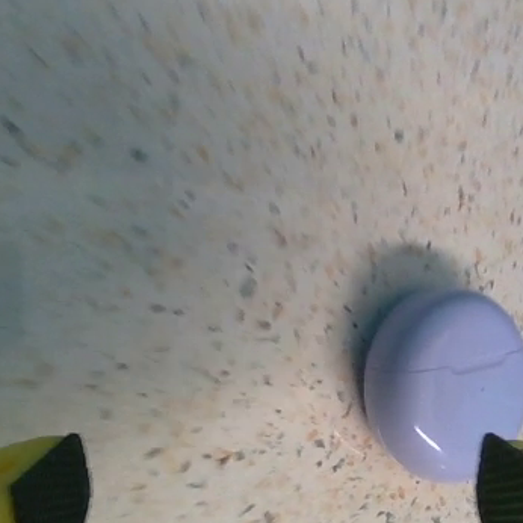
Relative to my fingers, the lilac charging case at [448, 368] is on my right.
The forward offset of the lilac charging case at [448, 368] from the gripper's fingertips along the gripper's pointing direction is 4.8 cm.
